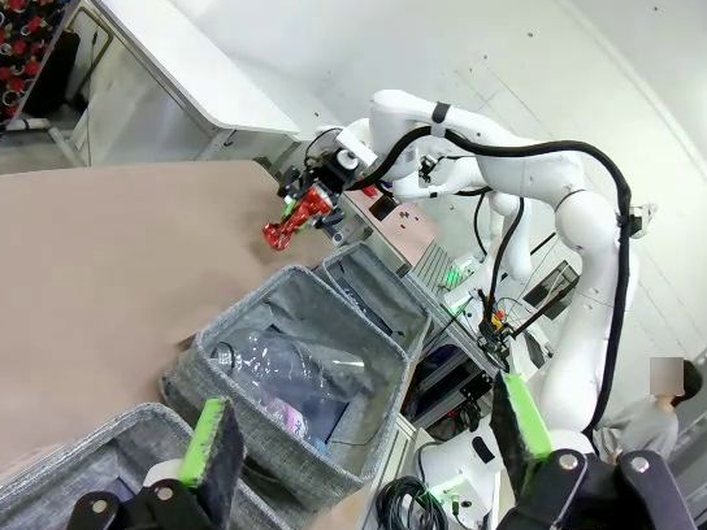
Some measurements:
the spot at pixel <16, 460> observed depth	0.28 m
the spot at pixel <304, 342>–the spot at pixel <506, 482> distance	0.67 m
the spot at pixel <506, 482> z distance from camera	1.00 m
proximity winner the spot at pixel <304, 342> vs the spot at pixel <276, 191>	the spot at pixel <304, 342>
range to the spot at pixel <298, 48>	2.59 m
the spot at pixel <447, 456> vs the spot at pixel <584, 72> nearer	the spot at pixel <447, 456>
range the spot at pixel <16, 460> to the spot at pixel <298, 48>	2.72 m
